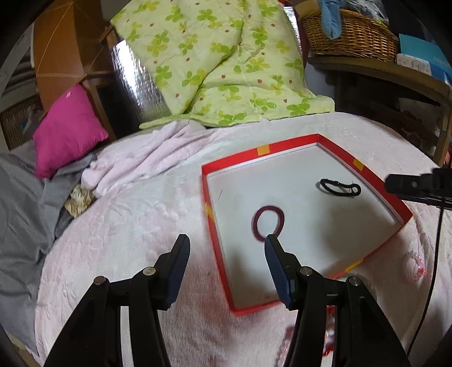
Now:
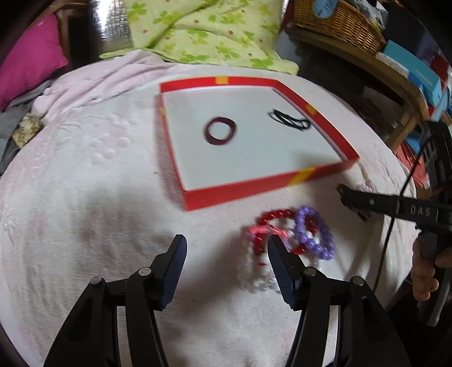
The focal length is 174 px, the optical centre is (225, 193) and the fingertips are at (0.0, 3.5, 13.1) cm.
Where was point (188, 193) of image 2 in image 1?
[238, 312]
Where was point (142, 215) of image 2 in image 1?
[196, 317]
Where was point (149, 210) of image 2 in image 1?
[202, 313]
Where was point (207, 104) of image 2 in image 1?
[252, 185]
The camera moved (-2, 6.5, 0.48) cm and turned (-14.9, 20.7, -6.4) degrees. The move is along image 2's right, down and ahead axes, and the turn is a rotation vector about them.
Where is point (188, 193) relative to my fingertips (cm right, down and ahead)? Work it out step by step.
Same point in image 1: (238, 312)
Lens distortion: too large to triangulate
Depth ≈ 13.2 cm
Right of the camera = (x − centre x) × depth ÷ focal length = (188 − 225) × 13.2 ÷ 174 = -2.8 cm
Down from the camera = (y − centre y) × depth ÷ focal length = (193 − 193) × 13.2 ÷ 174 = 0.0 cm
Offset = (right, down, depth) − fingertips = (-2.8, 0.0, 13.2) − (0.0, 3.5, 13.1) = (-2.8, -3.5, 0.1) cm
Is that point where the fingertips would close? no
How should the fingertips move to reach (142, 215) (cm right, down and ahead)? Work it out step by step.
Same point in image 1: (196, 317)
Lens distortion: too large to triangulate
Depth ≈ 15.1 cm
Right of the camera ≈ -7.9 cm
Down from the camera ≈ 2.0 cm
Offset = (right, down, depth) − fingertips = (-7.9, 2.0, 15.1) − (0.0, 3.5, 13.1) = (-7.9, -1.5, 2.0) cm
Is that point where the fingertips would close? no
